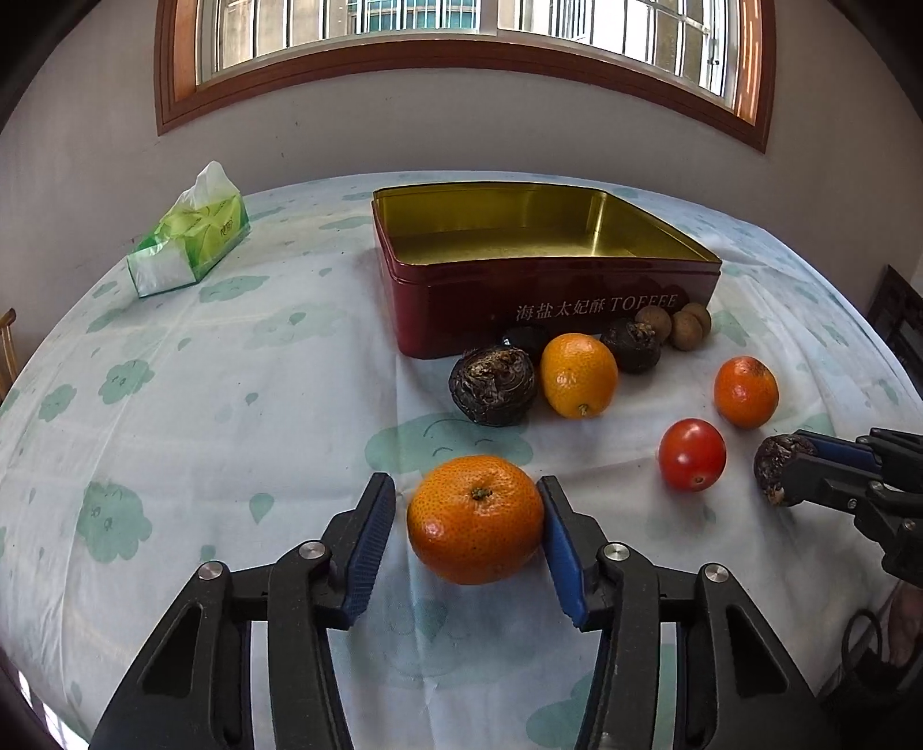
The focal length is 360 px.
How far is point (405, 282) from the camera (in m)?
0.154
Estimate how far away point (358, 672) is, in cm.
8.0
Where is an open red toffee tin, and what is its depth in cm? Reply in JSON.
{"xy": [462, 312], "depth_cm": 16.8}
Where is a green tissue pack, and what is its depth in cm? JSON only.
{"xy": [190, 231], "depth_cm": 23.6}
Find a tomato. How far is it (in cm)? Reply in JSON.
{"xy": [693, 454], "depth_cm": 11.5}
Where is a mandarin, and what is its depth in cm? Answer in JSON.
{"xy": [476, 520], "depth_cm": 9.0}
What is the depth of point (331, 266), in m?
0.261
